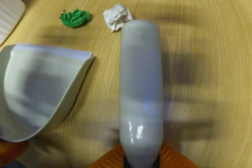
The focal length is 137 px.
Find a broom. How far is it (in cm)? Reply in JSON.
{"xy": [139, 85], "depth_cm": 10.6}
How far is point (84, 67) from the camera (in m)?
0.16
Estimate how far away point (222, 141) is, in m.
0.13
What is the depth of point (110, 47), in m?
0.17
